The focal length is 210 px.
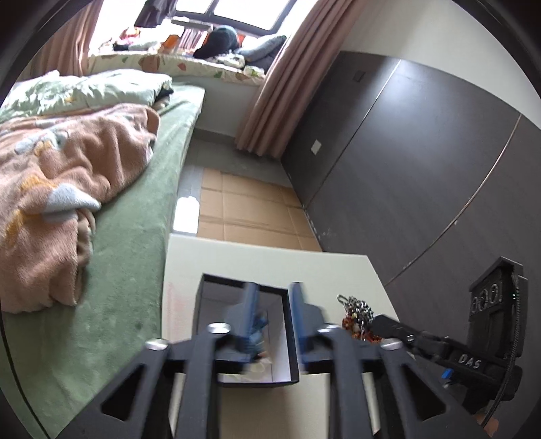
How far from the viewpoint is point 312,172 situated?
1.33 metres

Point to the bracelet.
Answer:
(360, 323)

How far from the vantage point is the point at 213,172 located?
4.147 ft

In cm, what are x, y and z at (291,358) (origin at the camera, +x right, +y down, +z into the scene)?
(2.0, 12.9, 19.0)

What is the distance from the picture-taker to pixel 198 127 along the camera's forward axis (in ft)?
4.75

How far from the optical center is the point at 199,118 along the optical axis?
1383 millimetres

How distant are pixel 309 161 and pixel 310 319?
142.5 centimetres

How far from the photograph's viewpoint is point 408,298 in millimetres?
643

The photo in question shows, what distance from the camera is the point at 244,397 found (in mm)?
180

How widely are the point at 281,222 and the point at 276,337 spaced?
3.227ft

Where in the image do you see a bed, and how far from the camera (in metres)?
(135, 236), 0.260 metres

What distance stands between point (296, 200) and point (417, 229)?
90.1cm

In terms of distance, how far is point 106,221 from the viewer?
24.7 centimetres

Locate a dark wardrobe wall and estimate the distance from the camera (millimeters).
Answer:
[406, 169], 714 millimeters

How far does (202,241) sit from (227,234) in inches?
25.70

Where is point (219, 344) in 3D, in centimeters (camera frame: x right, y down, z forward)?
(-2.1, 4.4, 7.4)

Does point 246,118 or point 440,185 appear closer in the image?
point 440,185

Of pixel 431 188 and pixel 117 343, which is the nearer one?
pixel 117 343

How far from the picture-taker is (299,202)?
1429 mm

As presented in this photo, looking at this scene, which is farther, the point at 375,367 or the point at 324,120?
the point at 324,120
